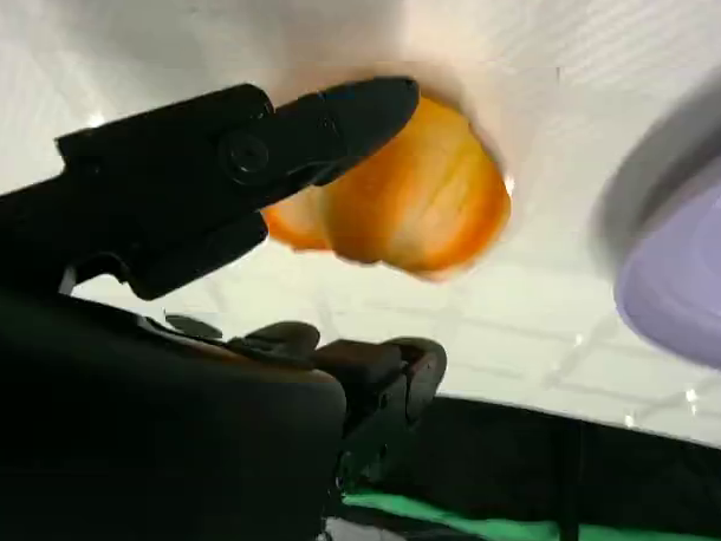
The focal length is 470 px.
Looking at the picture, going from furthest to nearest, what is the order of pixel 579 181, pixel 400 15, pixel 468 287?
pixel 468 287, pixel 579 181, pixel 400 15

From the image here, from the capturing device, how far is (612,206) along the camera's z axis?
167mm

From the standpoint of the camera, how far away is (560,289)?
0.223 meters

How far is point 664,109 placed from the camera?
0.132m

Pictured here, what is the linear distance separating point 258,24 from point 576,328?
0.216 m

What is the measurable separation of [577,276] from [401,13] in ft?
0.467

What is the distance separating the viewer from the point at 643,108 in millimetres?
133

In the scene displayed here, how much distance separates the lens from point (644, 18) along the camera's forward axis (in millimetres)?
113

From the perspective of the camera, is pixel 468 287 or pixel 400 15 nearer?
pixel 400 15

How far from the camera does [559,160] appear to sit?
0.511 feet

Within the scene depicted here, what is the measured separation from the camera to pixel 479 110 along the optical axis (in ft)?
0.474

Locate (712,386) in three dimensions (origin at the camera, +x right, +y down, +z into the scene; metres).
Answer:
(0.214, 0.071, 0.281)

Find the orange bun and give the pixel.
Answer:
(426, 197)

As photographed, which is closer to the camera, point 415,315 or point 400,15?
point 400,15

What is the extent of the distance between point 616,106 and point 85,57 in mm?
174

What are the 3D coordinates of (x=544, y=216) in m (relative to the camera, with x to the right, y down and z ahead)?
(0.071, -0.021, 0.181)

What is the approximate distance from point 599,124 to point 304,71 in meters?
0.092

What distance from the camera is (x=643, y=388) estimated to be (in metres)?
0.303
